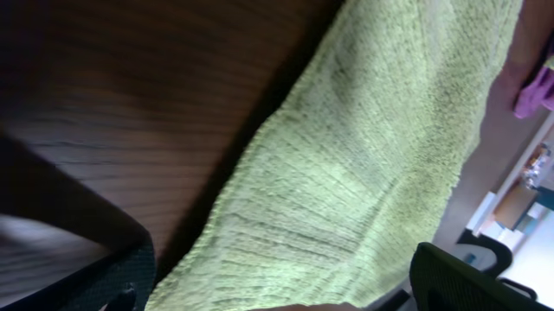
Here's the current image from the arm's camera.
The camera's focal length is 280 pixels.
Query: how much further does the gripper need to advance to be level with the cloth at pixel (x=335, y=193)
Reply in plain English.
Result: For the fingertips to be even with the cloth at pixel (x=335, y=193), the arm must advance 2.5 inches.
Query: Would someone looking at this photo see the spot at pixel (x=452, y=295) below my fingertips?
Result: Yes.
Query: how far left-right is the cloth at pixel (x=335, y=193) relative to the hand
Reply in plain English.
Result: The lateral offset of the cloth at pixel (x=335, y=193) from the gripper fingertips is 1.3 inches to the right.
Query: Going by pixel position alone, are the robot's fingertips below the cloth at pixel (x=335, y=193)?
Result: Yes.
